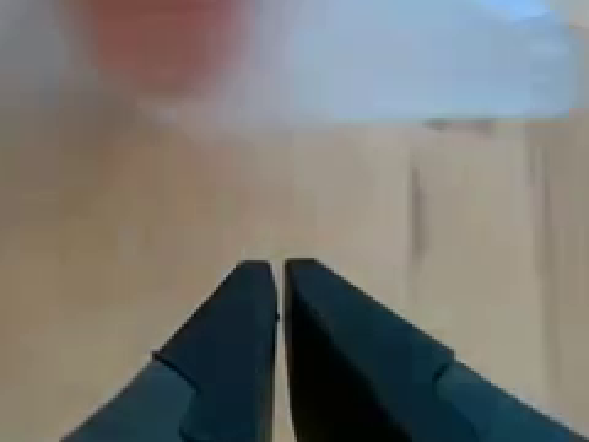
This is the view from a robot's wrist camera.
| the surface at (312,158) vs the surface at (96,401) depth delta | 6.4 cm |
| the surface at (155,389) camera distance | 7.0 cm |
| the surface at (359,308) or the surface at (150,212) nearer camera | the surface at (359,308) |
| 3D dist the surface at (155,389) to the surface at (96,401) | 16.5 cm |
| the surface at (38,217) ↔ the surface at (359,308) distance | 18.4 cm |
